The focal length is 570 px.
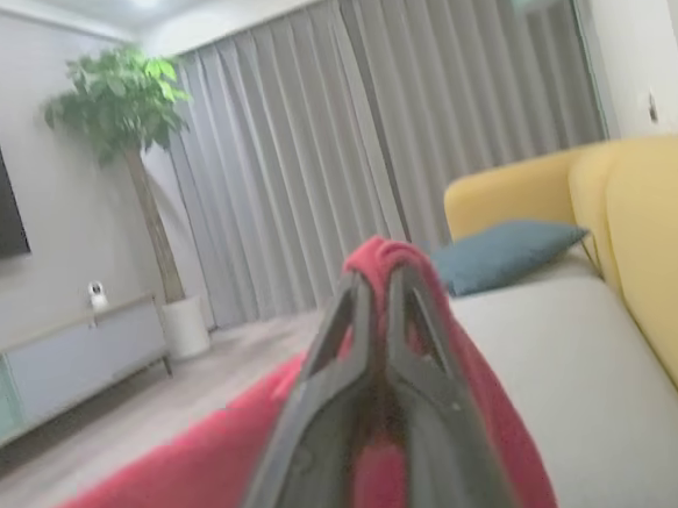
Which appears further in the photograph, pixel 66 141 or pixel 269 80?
pixel 269 80

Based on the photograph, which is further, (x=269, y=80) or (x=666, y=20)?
(x=269, y=80)

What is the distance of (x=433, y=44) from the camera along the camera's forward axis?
368.2 centimetres

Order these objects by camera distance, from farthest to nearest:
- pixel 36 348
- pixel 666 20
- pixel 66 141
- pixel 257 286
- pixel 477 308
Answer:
pixel 257 286 > pixel 66 141 > pixel 36 348 > pixel 666 20 > pixel 477 308

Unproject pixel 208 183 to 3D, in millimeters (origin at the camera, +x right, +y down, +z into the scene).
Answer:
(-960, -526, 4309)

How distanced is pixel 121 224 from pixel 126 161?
0.454 meters

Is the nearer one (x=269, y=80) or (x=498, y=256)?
(x=498, y=256)

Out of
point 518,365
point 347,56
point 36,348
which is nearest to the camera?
point 518,365

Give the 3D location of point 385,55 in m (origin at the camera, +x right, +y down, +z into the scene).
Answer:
(0.312, -1.329, 3.789)

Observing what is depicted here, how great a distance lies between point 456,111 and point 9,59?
2597 mm

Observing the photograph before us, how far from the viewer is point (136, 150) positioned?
12.093ft

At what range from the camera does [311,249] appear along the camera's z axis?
4.134 m

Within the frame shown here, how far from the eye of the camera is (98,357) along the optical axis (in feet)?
9.428

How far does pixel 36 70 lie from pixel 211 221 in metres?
1.517

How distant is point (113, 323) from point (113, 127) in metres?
1.231

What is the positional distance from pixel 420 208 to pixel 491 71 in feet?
3.271

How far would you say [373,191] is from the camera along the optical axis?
3926mm

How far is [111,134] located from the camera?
3.511 m

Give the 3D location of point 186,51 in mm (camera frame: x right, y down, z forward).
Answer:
(-1103, -1472, 4203)

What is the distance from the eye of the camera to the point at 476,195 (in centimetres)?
291.6

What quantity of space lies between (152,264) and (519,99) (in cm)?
257.8

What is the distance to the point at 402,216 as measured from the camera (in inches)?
153.36

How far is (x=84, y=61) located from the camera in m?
3.416
